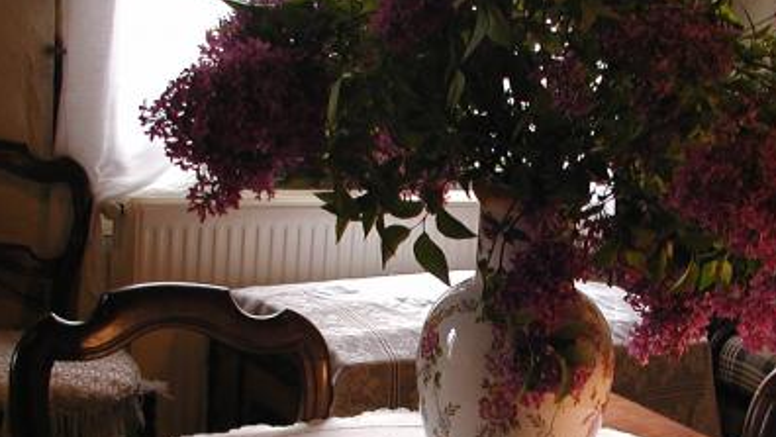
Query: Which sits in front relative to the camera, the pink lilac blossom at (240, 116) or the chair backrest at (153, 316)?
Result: the pink lilac blossom
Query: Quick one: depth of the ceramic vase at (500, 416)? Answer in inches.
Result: 84.4 in
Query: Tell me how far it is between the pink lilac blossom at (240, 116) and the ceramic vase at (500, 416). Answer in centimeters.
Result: 41.1 cm
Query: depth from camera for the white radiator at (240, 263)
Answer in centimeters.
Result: 421.0 cm
